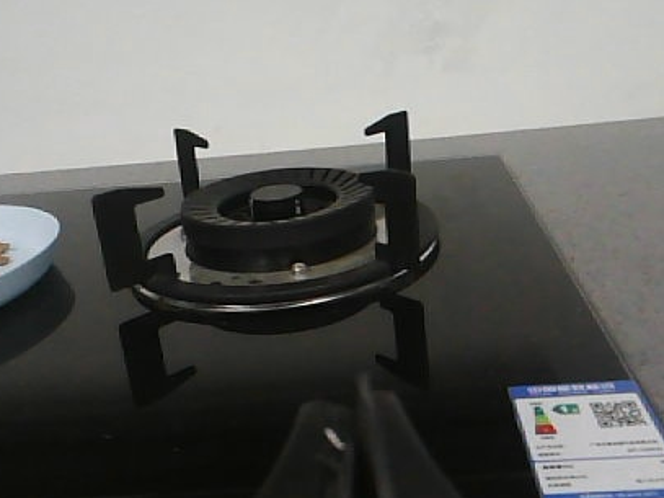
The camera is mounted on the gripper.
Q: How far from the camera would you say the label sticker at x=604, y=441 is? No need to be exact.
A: 264 mm.
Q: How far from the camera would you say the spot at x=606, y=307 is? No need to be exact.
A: 371 mm.
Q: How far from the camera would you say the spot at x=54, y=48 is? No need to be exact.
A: 709 mm.
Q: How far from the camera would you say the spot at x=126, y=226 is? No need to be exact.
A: 395 mm.
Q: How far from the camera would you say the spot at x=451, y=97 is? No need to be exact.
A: 720 mm.
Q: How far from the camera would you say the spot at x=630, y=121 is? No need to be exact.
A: 696 mm.
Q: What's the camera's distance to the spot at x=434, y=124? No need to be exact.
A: 729 mm.
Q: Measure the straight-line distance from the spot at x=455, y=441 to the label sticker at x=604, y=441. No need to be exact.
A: 48 mm.
